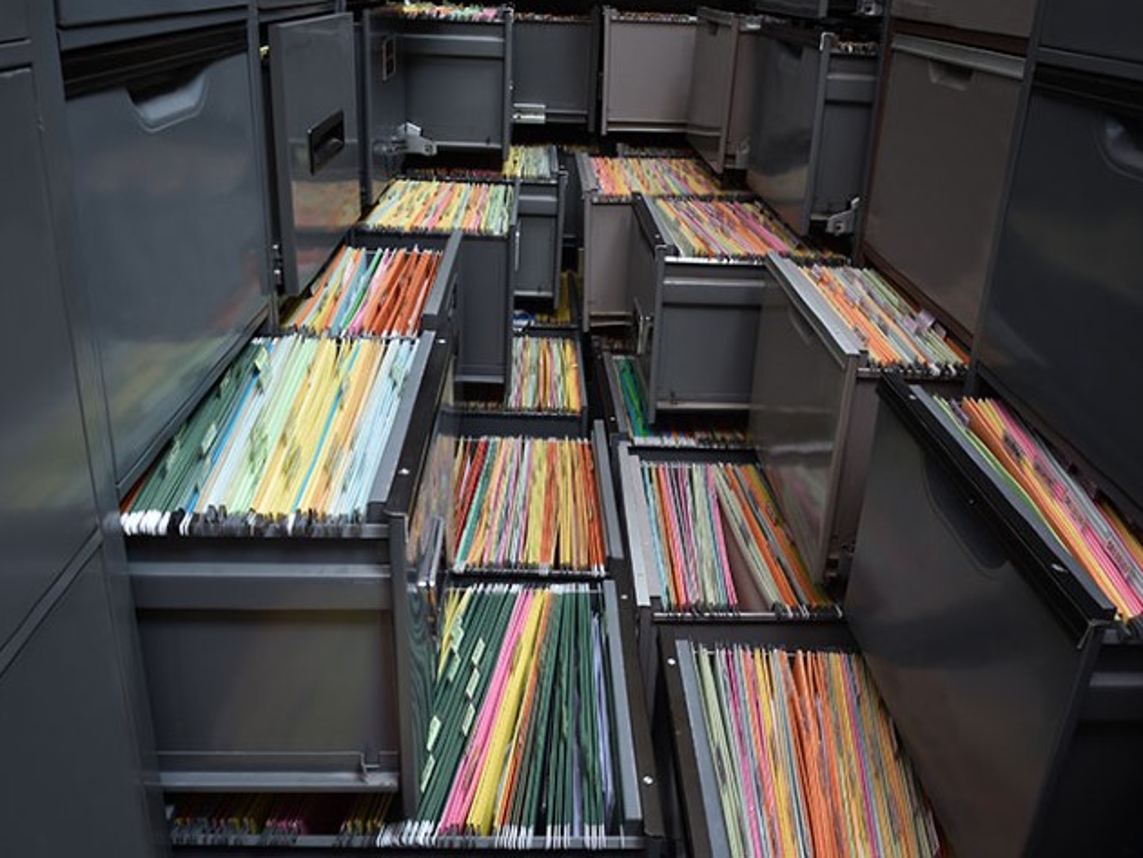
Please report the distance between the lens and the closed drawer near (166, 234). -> In camera coordinates, the closed drawer near (166, 234) has a depth of 96.9 cm.
